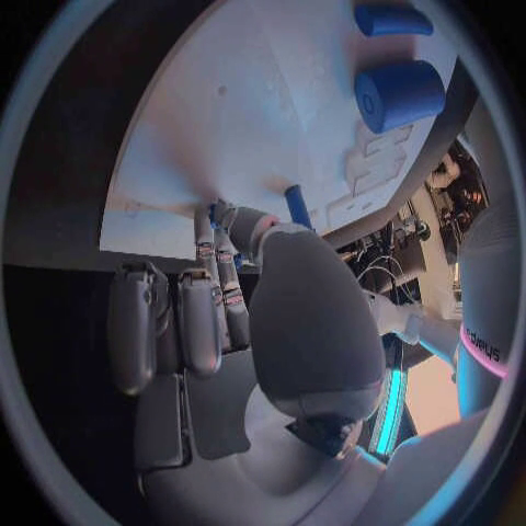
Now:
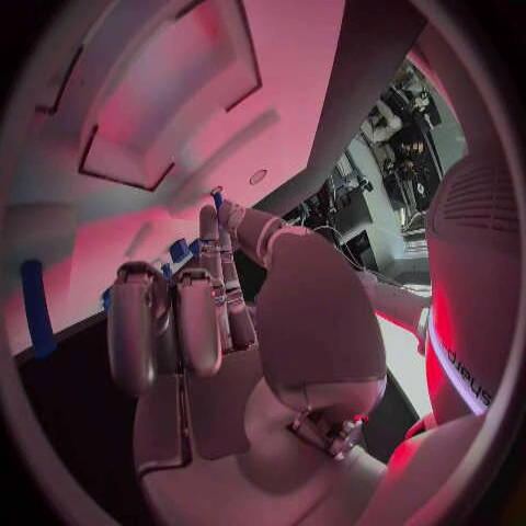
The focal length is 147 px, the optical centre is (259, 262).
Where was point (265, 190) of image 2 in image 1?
[361, 216]
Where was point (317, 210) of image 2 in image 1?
[378, 245]
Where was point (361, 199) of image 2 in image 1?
[417, 246]
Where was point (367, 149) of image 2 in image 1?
[427, 195]
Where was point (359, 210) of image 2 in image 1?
[415, 257]
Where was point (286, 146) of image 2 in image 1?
[383, 193]
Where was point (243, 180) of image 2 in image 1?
[360, 206]
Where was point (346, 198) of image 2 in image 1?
[403, 242]
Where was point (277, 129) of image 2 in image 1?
[384, 185]
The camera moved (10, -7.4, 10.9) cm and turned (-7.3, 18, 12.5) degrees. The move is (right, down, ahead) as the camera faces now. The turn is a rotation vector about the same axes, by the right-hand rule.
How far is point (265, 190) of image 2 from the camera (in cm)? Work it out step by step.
In image 1: (361, 216)
Lens distortion: too large to triangulate
Estimated depth ≈ 21.1 cm
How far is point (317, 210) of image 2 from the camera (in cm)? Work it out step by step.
In image 1: (378, 245)
Lens distortion: too large to triangulate
Estimated depth ≈ 67.9 cm
